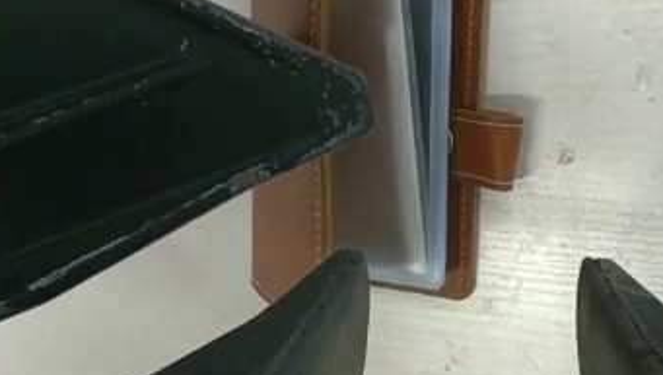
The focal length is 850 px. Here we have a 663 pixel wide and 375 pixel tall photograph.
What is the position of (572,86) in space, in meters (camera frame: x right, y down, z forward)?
(0.070, -0.029, 0.238)

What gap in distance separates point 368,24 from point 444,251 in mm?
73

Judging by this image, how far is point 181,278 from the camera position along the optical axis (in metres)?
0.33

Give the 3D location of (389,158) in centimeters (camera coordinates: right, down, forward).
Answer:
(1.7, -0.8, 23.8)

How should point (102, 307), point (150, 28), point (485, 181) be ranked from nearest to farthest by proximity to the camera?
point (150, 28) < point (485, 181) < point (102, 307)

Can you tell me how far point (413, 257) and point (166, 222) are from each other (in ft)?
0.38

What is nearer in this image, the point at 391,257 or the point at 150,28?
the point at 150,28

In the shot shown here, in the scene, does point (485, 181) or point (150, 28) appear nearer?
point (150, 28)

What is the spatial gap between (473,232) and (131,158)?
0.455 ft

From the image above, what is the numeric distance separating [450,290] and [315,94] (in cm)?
12.6

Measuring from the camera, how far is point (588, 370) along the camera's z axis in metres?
0.13

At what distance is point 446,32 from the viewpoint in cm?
24.0

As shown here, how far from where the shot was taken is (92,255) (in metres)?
0.14

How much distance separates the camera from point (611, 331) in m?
0.11

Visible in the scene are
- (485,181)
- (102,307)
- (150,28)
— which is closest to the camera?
(150,28)

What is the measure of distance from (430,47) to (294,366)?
0.16m

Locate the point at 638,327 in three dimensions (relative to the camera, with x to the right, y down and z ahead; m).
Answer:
(0.038, 0.017, 0.100)

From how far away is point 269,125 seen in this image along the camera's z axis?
155 mm

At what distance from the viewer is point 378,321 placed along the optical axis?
28.6 cm

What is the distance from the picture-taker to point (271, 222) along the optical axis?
0.801 ft

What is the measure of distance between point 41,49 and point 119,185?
0.080ft

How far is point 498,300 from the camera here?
0.26 m
